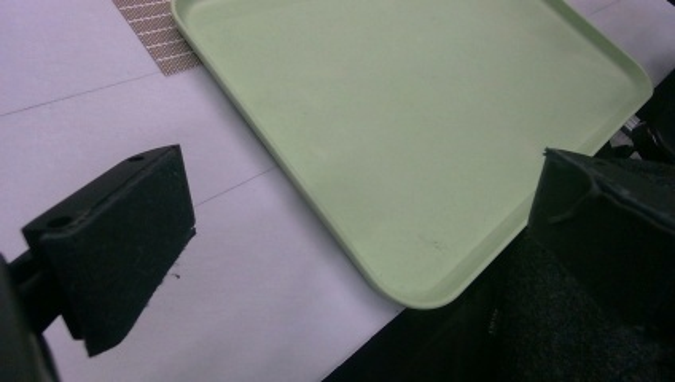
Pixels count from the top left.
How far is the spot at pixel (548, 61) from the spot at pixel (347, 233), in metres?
approximately 0.279 metres
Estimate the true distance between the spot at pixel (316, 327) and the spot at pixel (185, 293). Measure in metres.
approximately 0.063 metres
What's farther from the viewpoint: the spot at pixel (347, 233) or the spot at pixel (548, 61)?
the spot at pixel (548, 61)
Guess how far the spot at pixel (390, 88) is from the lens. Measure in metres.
approximately 0.252 metres
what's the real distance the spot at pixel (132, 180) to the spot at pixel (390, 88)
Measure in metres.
approximately 0.214 metres
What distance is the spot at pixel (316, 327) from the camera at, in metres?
approximately 0.166 metres
